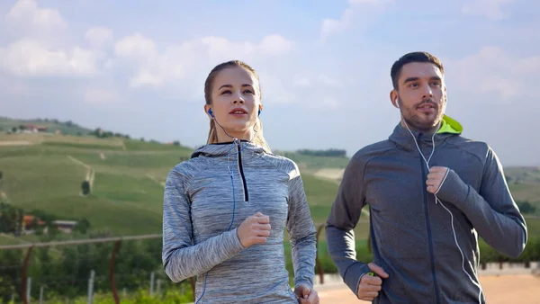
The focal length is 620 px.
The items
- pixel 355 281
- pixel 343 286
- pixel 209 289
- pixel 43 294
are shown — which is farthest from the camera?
pixel 43 294

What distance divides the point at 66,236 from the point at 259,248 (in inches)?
1218

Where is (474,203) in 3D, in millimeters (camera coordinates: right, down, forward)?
(717, 181, 2164)

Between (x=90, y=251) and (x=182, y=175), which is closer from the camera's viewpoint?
(x=182, y=175)

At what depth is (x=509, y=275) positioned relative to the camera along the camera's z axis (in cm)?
1077

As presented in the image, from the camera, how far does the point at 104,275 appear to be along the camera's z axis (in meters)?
8.51

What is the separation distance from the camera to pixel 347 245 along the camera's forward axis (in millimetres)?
2637

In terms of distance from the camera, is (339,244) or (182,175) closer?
(182,175)

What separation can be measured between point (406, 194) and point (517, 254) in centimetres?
47

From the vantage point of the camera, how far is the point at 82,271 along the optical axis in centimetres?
1834

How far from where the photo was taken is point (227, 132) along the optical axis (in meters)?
2.25

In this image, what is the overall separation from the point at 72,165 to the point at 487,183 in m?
41.3

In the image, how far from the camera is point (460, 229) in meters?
2.32

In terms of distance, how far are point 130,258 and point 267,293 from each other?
806 cm

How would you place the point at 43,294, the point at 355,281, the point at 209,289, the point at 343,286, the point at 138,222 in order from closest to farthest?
the point at 209,289
the point at 355,281
the point at 343,286
the point at 43,294
the point at 138,222

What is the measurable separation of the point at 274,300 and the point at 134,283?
729 centimetres

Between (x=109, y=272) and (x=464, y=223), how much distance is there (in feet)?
18.7

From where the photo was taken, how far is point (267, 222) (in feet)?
6.31

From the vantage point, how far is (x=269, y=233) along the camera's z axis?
1.98 meters

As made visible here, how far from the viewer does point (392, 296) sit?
2.36 metres

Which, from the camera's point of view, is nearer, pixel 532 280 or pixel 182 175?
pixel 182 175

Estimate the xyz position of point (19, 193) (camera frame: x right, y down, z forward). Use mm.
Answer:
(-14533, 2427, 35812)

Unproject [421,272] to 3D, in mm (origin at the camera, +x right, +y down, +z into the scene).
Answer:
(569, 454, 2316)
